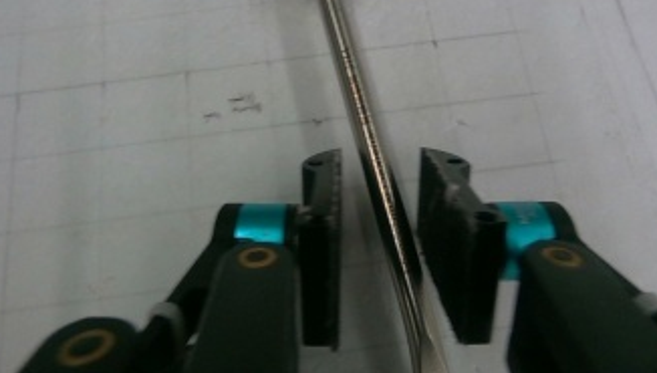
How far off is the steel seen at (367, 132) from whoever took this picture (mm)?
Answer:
106
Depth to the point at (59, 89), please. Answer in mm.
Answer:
125
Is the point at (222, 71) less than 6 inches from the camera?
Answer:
yes
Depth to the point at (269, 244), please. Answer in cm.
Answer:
7.1
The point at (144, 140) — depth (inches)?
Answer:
4.7
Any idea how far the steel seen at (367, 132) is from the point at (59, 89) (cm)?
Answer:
8.9
